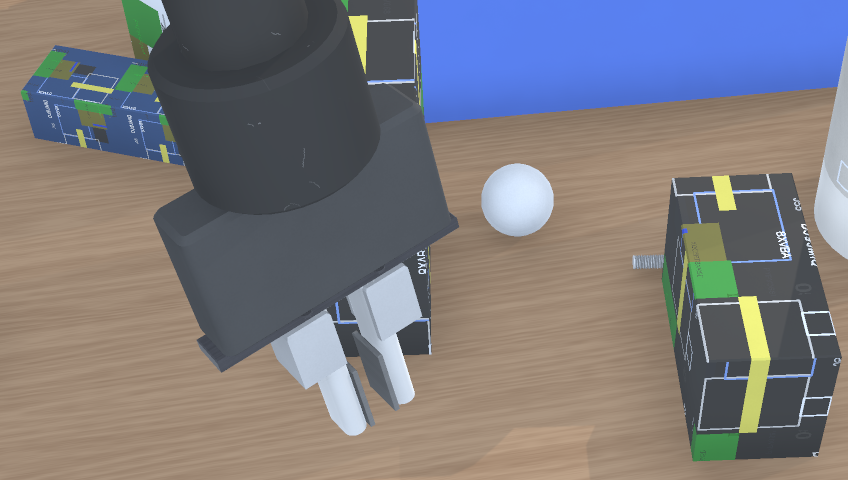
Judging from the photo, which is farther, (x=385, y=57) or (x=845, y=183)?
(x=845, y=183)

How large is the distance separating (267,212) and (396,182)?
6.4 cm

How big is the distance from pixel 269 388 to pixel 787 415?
25.7 centimetres

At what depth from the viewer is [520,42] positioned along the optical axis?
864 millimetres

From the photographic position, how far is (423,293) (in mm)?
742

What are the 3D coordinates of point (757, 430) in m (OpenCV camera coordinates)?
(0.157, 0.089, 0.705)

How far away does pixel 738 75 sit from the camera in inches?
35.25

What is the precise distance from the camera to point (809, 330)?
67.8cm

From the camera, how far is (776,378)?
2.222 feet

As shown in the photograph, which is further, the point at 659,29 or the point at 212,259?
the point at 659,29

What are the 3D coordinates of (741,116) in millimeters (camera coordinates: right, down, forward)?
(189, -73, 893)

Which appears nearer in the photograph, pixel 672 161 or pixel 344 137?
pixel 344 137

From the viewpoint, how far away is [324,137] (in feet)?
1.669

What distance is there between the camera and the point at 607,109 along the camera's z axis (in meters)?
0.903

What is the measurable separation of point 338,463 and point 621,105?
303 millimetres

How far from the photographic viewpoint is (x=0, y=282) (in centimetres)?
82.6

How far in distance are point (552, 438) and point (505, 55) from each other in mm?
244
